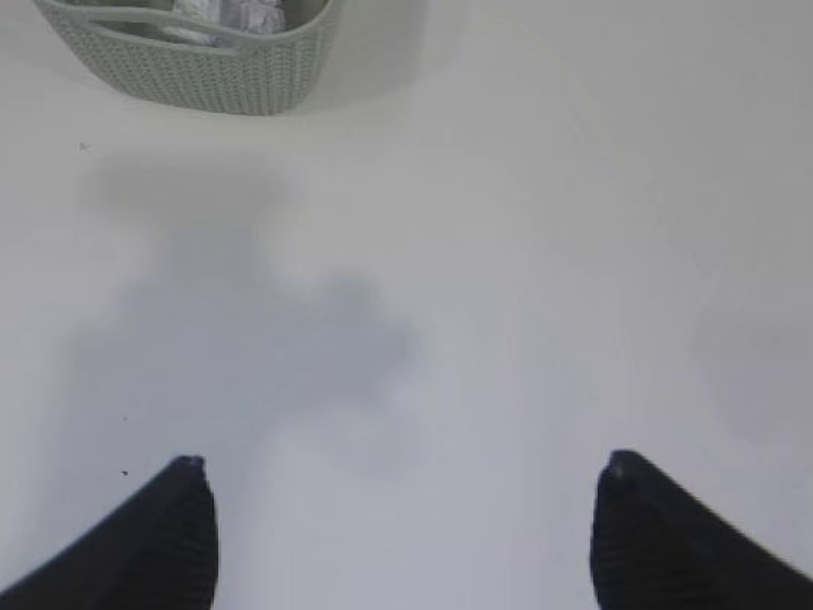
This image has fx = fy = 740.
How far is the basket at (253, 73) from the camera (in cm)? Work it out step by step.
True size ≈ 12.7 cm
Edge pixels: (73, 51), (328, 51)
Apparent size = 328 - 73 = 255 px
Distance = focal length * true size / apparent size = 740 * 12.7 / 255 = 36.9 cm
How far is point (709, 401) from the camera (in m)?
0.410
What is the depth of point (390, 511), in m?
0.374
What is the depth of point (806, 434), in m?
0.411
